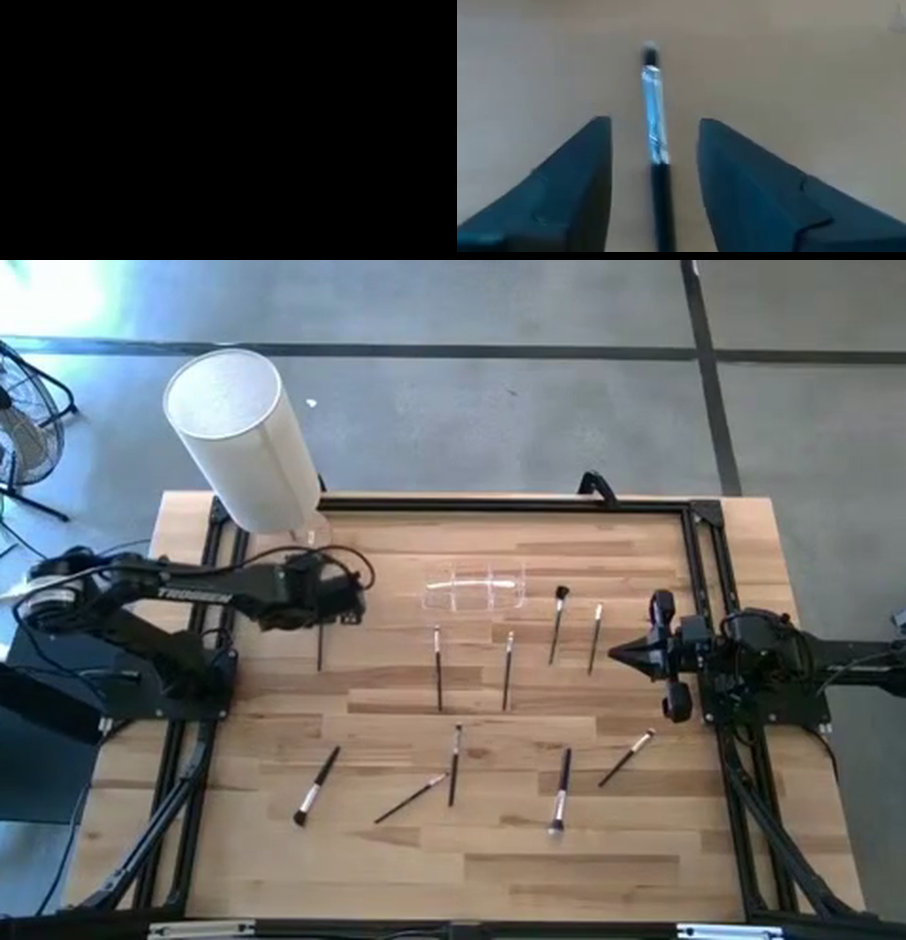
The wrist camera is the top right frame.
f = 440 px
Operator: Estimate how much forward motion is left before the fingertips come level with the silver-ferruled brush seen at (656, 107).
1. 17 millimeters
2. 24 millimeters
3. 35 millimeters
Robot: 3
